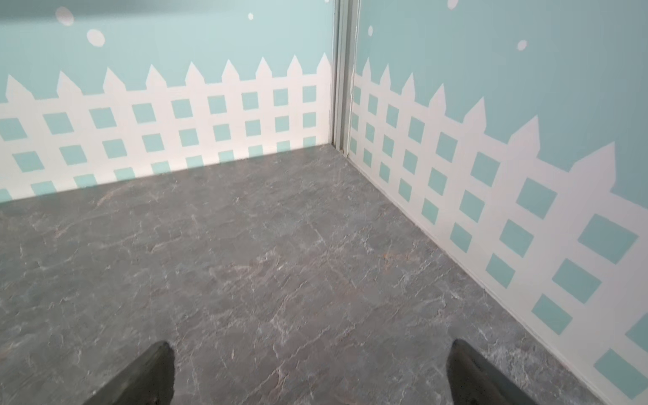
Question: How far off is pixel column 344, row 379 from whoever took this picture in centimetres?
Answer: About 23.6 cm.

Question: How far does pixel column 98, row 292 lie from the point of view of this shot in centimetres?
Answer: About 29.0 cm.

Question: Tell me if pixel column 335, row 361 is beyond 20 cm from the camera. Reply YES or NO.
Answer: YES.

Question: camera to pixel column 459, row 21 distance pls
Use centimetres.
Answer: About 32.5 cm.

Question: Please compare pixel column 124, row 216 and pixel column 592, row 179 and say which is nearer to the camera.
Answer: Pixel column 592, row 179.

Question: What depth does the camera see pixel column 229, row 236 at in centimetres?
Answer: About 36.5 cm.

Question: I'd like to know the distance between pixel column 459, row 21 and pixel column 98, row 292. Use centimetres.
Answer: About 48.3 cm.

